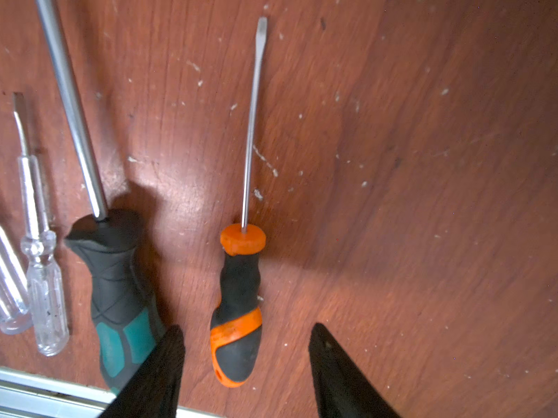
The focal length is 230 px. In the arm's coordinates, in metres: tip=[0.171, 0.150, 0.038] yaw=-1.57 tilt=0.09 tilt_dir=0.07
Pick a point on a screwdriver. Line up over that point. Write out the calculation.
Screwdriver: pixel (235, 318)
Spot straight below the gripper: (252, 315)
Error right in the picture ≈ -0.007 m
Error up in the picture ≈ -0.001 m
Picture right, in the arm's axes = (cos(yaw), sin(yaw)) = (cos(-1.57), sin(-1.57)) = (0.001, -1.000)
Picture up, in the arm's axes = (-sin(yaw), cos(yaw)) = (1.000, 0.001)
Move = error right * picture right + error up * picture up = -0.007 * (0.001, -1.000) + (-0.001) * (1.000, 0.001) = (-0.001, 0.007) m
Goal = tip + move = (0.171, 0.150) + (-0.001, 0.007) = (0.170, 0.157) m
Distance to move = sqrt((-0.001)^2 + 0.007^2) = 0.007 m
Already lined up (within 0.02 m)? 0.007 < 0.02, so yes
